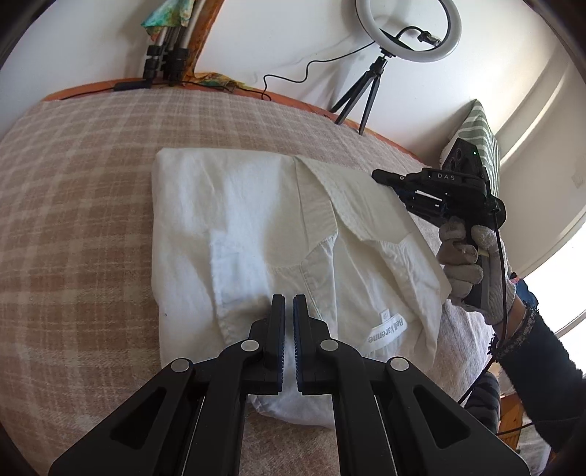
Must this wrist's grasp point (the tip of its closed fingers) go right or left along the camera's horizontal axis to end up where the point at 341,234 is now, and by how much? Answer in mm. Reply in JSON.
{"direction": "right", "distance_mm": 39}

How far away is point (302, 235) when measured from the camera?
0.153 metres

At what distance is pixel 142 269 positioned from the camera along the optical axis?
0.382 feet

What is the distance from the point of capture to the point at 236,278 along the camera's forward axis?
0.371 ft

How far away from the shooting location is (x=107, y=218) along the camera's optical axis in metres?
0.120

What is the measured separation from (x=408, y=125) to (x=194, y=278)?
775 mm

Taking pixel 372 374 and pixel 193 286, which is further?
pixel 193 286

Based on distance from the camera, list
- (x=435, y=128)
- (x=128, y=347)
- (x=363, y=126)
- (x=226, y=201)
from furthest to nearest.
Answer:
(x=435, y=128) → (x=363, y=126) → (x=226, y=201) → (x=128, y=347)

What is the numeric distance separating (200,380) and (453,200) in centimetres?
25.8

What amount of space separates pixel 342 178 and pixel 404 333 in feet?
0.485

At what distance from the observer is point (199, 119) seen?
9.13 inches

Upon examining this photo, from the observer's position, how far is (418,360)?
0.142 m

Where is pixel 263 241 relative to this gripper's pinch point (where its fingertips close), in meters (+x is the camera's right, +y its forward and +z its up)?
(-0.015, 0.006, 0.035)

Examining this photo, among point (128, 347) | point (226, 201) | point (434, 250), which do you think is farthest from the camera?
point (434, 250)

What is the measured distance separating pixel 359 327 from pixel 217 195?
12.2cm

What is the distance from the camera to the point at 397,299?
0.149 m

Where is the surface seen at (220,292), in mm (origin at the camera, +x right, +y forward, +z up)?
(-33, 105, -25)

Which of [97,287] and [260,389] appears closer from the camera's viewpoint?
[260,389]

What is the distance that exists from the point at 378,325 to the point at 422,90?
2.297ft

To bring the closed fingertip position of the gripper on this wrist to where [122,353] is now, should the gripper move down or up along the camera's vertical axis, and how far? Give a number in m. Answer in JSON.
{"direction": "down", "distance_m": 0.025}

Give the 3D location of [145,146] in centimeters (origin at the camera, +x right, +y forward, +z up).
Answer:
(-13.9, 17.2, 9.3)

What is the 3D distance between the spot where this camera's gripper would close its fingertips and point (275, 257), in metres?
0.027

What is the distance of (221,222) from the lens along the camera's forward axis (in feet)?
0.417

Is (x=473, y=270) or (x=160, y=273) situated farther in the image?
(x=473, y=270)

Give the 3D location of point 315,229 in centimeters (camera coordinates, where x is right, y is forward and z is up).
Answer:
(1.9, 15.8, 0.9)

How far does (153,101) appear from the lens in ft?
0.728

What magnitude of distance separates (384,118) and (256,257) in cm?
64.0
